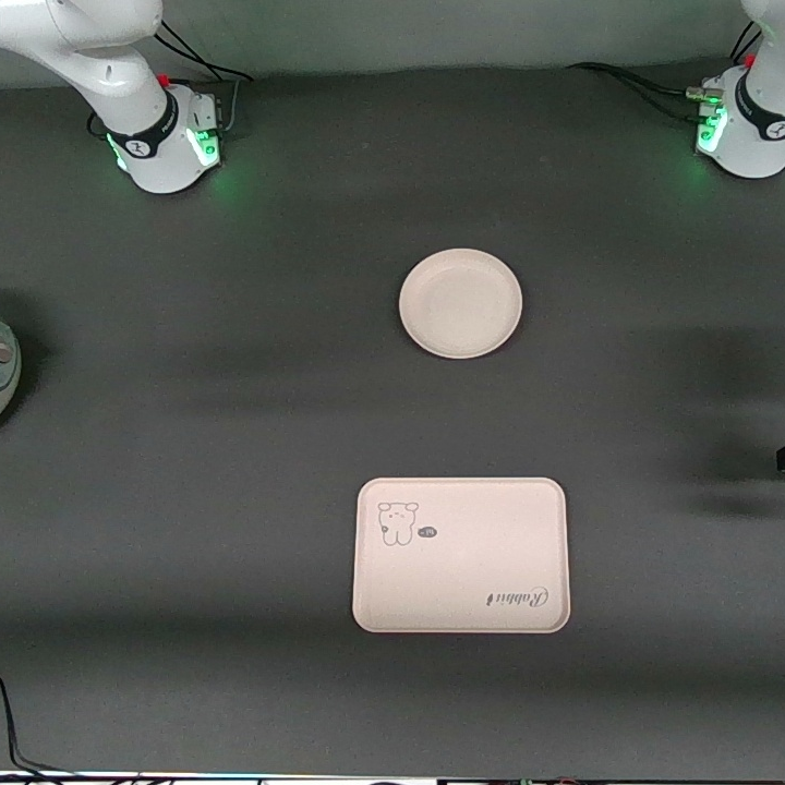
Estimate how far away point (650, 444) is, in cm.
107.1
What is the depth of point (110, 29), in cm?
95.7
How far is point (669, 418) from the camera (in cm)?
108.2
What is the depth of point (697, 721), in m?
0.937
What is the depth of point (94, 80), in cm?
104.0
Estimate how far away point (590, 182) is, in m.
1.239
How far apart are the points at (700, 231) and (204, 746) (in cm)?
108.4
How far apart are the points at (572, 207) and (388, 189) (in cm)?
32.1
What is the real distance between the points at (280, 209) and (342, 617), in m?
0.697
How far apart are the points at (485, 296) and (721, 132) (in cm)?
48.3
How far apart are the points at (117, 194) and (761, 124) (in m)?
1.100
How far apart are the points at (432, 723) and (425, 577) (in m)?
0.191
